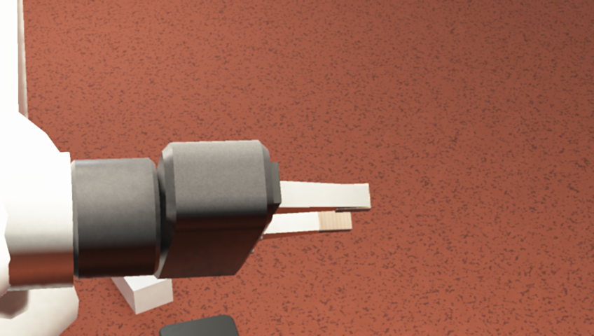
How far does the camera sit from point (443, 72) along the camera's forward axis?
161.1 centimetres

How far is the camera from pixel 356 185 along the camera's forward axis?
0.72 meters

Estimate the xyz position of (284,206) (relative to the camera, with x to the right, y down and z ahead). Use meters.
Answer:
(-0.007, 0.023, 0.694)

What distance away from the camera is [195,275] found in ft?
2.52

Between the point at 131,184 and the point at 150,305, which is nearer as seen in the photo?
the point at 131,184

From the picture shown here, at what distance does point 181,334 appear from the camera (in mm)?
1180

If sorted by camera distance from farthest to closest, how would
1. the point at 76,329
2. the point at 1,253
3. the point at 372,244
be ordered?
the point at 372,244, the point at 76,329, the point at 1,253

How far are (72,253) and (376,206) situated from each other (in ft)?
2.38

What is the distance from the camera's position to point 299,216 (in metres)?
0.76

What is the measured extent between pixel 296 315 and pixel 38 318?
30.3 centimetres

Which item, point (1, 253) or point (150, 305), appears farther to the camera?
point (150, 305)

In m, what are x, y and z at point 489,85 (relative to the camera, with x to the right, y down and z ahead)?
(0.257, -0.110, 1.583)

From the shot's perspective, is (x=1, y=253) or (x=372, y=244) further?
(x=372, y=244)

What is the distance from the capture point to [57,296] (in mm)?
1025

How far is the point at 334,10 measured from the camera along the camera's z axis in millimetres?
1758

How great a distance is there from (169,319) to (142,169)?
53.7 cm

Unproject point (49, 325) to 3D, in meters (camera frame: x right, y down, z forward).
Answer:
(-0.212, 0.135, 1.019)

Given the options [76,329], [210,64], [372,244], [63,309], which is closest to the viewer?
[63,309]

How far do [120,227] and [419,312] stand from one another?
595 millimetres

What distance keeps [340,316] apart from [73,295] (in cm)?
29.7

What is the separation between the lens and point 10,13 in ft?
2.35

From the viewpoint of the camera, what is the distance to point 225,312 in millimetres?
1218

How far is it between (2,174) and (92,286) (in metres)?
0.60
